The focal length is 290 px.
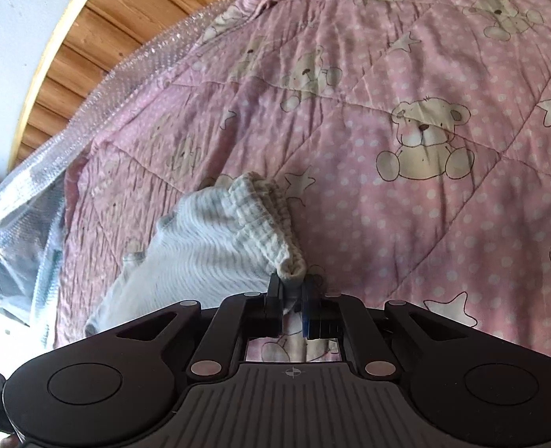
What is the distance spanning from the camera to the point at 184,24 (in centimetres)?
33.0

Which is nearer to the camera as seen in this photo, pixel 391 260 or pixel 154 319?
pixel 154 319

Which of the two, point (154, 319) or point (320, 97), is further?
point (320, 97)

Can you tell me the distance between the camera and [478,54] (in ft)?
0.440

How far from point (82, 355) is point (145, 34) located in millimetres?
458

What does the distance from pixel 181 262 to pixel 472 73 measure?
0.224m

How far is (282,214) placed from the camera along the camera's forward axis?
170mm

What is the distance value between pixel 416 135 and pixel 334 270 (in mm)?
92

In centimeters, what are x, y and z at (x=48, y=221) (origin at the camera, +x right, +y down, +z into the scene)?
(-64.4, -0.3, 64.9)

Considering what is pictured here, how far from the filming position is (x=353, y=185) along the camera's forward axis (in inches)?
6.66

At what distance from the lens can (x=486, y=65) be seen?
13.0 centimetres

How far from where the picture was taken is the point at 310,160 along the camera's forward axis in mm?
196

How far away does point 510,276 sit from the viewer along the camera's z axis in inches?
4.00

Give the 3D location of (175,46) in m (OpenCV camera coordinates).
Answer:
(-0.149, -0.253, 0.353)

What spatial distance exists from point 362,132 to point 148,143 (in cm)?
32.8

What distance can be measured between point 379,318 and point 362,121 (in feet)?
0.454

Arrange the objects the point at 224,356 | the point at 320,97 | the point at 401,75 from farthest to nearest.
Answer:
the point at 320,97, the point at 401,75, the point at 224,356

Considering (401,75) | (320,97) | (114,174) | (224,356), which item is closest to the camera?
(224,356)

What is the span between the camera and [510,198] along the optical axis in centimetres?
11.0

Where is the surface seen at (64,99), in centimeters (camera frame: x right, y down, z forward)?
(-42.8, -24.0, 43.8)

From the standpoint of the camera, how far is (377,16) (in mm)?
196

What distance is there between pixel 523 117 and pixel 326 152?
128mm

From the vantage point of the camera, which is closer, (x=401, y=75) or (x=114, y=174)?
(x=401, y=75)
